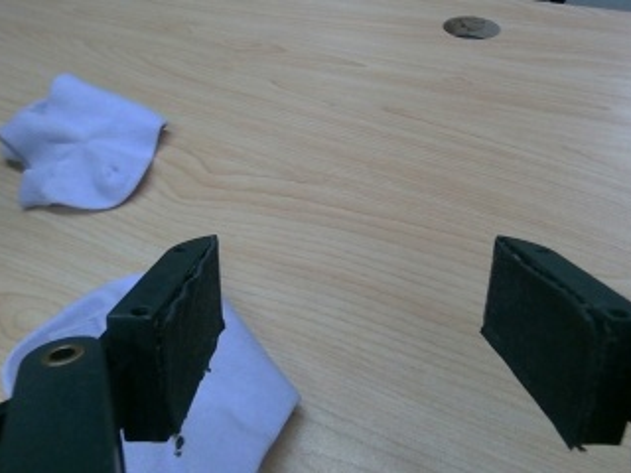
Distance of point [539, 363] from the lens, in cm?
8.2

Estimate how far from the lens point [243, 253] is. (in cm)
21.3

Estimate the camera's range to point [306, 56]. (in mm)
354

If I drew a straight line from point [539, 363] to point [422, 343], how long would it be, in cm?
9.7

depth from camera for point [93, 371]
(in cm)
6.2

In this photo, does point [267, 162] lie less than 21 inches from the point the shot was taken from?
yes

